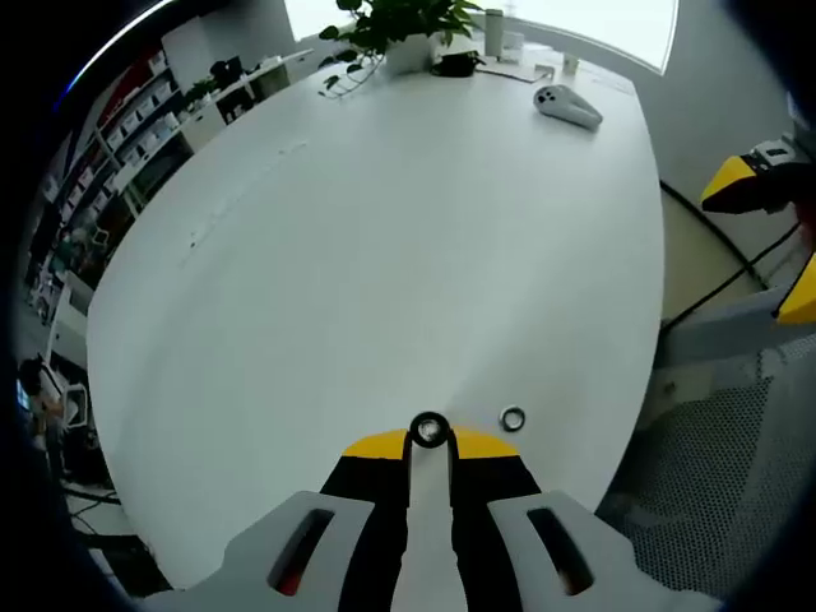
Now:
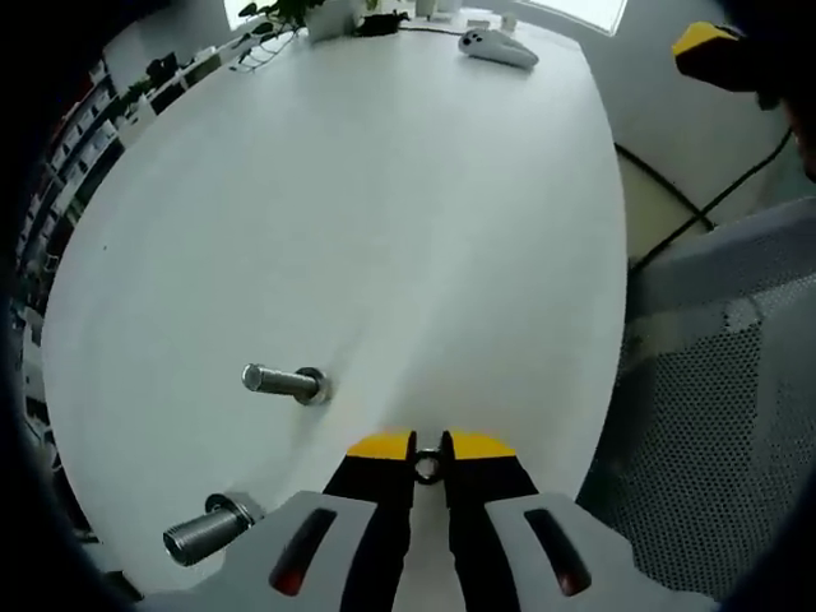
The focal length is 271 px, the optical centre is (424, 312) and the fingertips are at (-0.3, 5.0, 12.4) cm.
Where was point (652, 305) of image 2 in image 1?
[679, 359]
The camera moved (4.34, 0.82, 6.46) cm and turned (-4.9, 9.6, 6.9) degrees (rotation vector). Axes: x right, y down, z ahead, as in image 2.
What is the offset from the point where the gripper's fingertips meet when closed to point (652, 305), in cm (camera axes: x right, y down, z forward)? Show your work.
Same point in image 1: (679, 359)
Lens distortion: too large to triangulate
Depth by eye ≈ 14.8 cm
Right of the camera ≈ 16.9 cm
Down from the camera ≈ -0.5 cm
Offset = (right, down, depth) - fingertips = (16.9, -0.5, 14.8) - (-0.3, 5.0, 12.4) = (17.2, -5.5, 2.4) cm
Between the fingers? no
